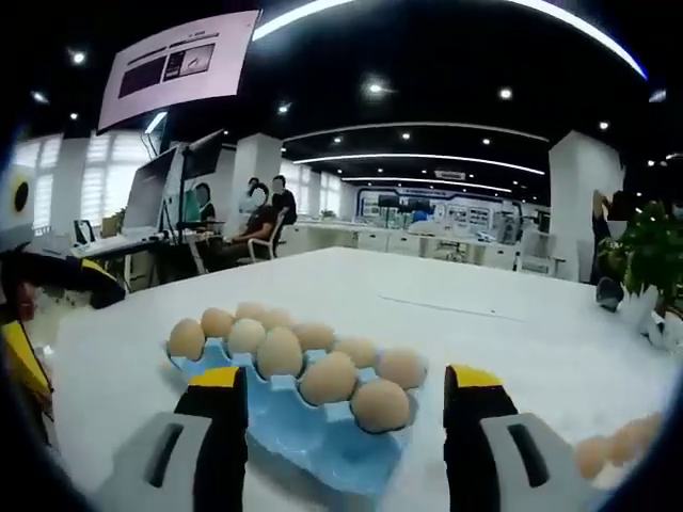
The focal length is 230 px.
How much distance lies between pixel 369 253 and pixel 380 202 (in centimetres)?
480.0

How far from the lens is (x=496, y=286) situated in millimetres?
567

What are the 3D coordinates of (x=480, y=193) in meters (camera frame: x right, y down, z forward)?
(3.389, -1.773, 4.707)

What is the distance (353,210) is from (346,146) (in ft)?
5.453

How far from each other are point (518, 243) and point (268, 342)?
3.317 m

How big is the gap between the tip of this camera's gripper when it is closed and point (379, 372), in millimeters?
53

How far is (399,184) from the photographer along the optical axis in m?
5.401

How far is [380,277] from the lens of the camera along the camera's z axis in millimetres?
616

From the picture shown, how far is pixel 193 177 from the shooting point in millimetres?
1350

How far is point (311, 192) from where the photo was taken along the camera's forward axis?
226.18 inches

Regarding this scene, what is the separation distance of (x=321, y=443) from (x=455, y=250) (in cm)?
288.5

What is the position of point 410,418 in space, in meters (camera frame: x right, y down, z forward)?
(0.044, 0.106, 0.123)

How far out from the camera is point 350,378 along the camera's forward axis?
0.150 meters

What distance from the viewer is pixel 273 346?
0.175 metres

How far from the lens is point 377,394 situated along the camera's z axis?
0.435 feet

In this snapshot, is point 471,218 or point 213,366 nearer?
point 213,366

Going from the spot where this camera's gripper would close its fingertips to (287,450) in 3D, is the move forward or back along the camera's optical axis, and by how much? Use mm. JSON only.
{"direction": "back", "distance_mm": 31}

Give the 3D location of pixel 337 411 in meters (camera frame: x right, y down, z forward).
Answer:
(-0.005, 0.098, 0.127)

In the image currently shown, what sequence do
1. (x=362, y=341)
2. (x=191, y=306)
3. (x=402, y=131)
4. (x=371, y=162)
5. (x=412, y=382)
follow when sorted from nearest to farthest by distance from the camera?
(x=412, y=382), (x=362, y=341), (x=191, y=306), (x=402, y=131), (x=371, y=162)

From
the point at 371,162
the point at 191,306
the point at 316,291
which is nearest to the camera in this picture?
the point at 191,306

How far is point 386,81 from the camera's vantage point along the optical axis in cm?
236.6

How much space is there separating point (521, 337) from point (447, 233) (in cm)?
292.1

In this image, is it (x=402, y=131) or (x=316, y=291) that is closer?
(x=316, y=291)

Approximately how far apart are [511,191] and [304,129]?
16.842ft

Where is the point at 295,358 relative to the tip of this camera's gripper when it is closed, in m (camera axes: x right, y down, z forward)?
(-0.052, 0.022, 0.043)

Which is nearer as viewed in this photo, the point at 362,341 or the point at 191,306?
the point at 362,341

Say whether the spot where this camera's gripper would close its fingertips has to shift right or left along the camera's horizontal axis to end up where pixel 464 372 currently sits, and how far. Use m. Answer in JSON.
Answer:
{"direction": "right", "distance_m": 0.047}
